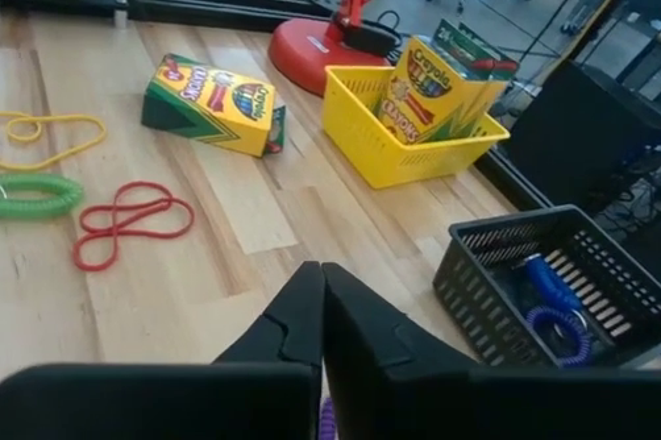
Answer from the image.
Question: What would a ruler say the box at (208, 104) is, lengthwise?
(1) 6.8 inches
(2) 4.5 inches
Answer: 2

Question: Quick one: depth of the box at (208, 104)?
(1) 6.7 inches
(2) 12.9 inches
Answer: 2

Question: Checking: how far is the purple coil at (543, 315) from my camera right now?
(1) 18.9 inches
(2) 12.0 inches
Answer: 2

Question: How far away does the yellow bin sit from the point where this was shot?
(1) 13.3 inches
(2) 29.1 inches
Answer: 1

Question: The box at (208, 104) and the purple coil at (543, 315): distance?
(1) 6.2 inches
(2) 3.4 inches
(3) 21.1 inches
(4) 11.5 inches
Answer: 4

